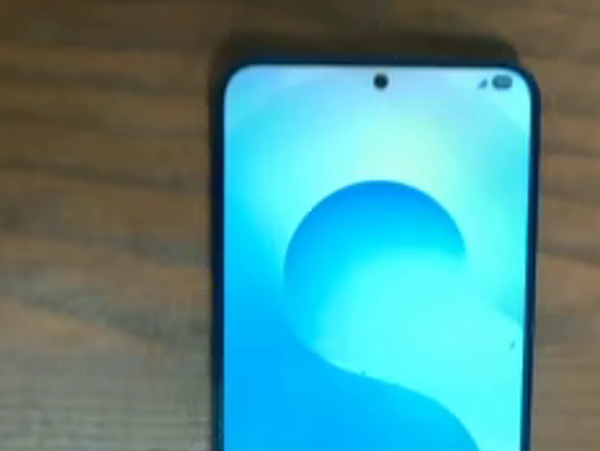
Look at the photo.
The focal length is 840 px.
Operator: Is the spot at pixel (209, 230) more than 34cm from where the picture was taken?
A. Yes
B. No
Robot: B.
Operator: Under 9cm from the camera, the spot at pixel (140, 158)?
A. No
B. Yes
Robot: A.
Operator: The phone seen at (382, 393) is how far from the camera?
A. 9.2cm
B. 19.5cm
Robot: B.
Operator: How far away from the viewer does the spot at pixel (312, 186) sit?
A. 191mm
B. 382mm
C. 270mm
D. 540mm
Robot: A.
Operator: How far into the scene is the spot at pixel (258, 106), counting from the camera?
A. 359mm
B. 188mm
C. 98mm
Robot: B.
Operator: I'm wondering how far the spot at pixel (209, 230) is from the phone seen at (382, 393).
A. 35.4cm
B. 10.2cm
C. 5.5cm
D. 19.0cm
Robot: C.
